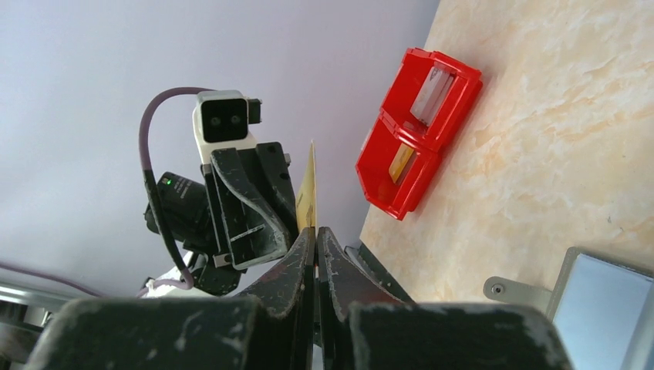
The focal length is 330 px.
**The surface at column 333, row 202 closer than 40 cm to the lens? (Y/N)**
N

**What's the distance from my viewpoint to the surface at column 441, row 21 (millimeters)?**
680 mm

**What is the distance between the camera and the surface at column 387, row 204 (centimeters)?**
54 cm

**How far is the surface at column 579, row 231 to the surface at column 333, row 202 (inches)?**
23 in

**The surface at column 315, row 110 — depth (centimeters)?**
77 cm

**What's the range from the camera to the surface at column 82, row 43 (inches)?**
27 in

